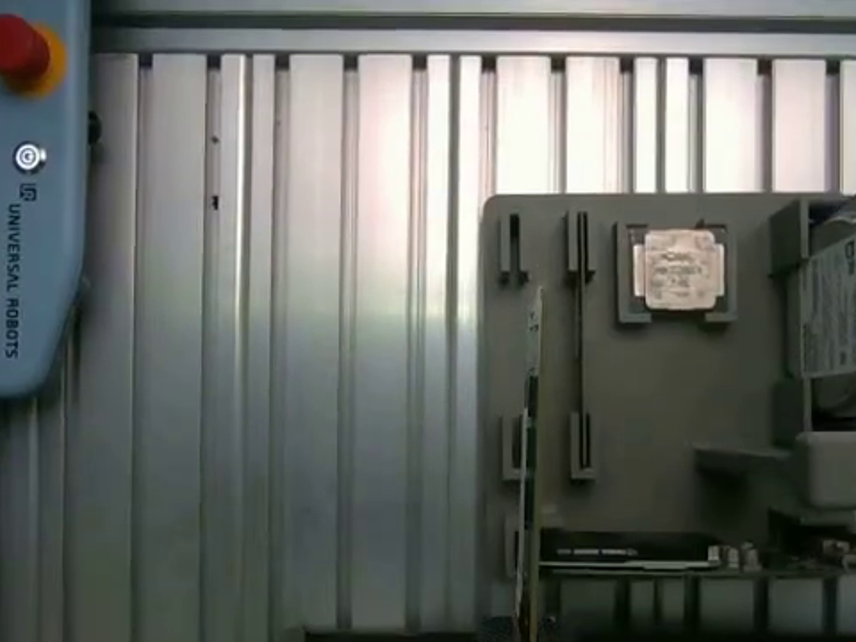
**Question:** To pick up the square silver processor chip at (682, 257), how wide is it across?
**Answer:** roughly 4.3 centimetres

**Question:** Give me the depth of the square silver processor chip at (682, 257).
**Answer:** roughly 37.8 centimetres

